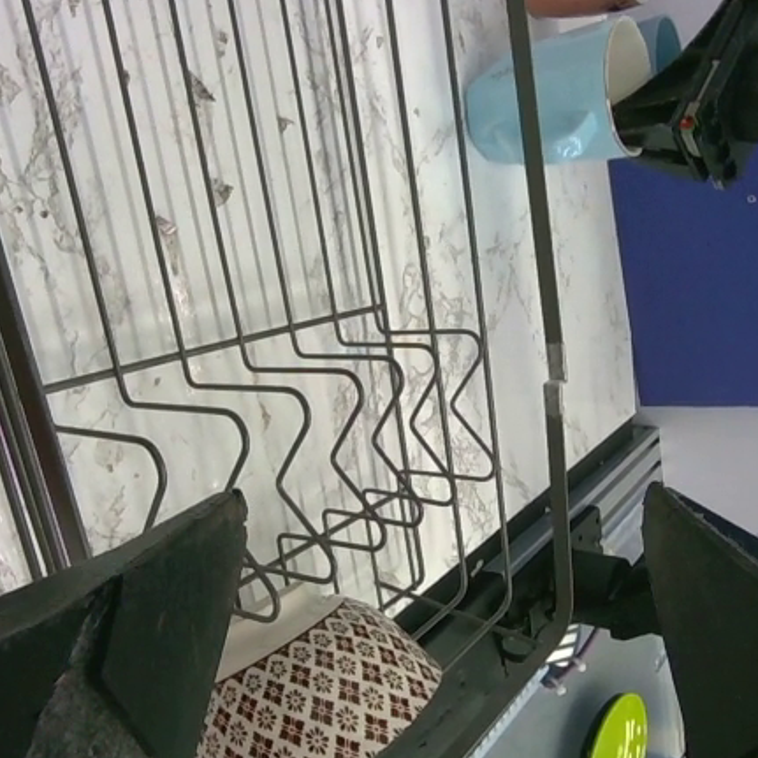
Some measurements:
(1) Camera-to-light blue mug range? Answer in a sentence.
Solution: The camera is 41.4 cm from the light blue mug.
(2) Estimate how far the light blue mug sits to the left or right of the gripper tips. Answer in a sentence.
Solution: It comes to 8.7 cm to the right.
